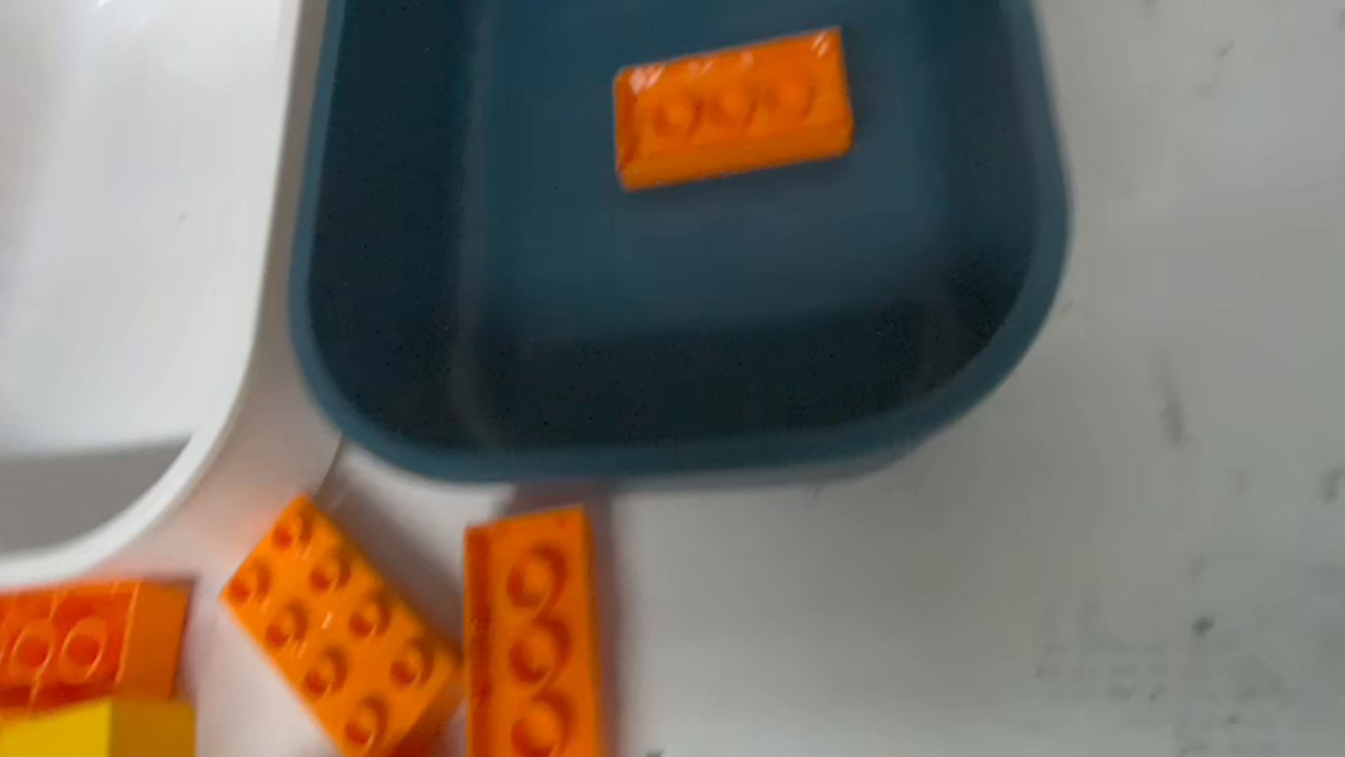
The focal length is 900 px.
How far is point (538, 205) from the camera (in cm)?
26.8
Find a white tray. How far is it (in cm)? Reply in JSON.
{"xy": [16, 392], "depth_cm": 29.7}
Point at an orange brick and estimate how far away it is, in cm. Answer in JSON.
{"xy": [370, 671], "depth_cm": 21.6}
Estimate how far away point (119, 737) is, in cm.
21.7
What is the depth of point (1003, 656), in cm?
19.9
